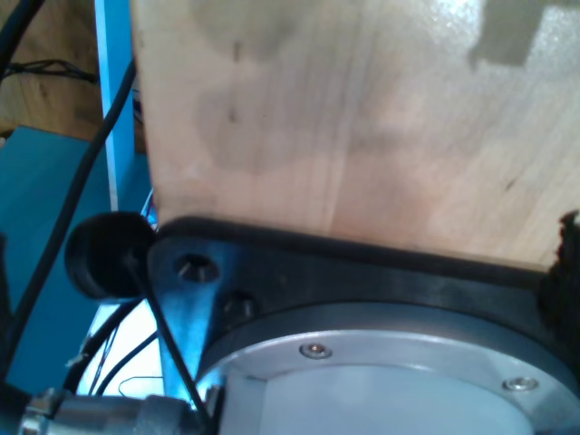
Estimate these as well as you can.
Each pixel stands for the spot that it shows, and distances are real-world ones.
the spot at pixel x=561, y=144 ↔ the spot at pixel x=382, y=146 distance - 3.5 centimetres
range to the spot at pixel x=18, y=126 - 128.3 centimetres
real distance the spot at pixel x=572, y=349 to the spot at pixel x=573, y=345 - 0.2 centimetres
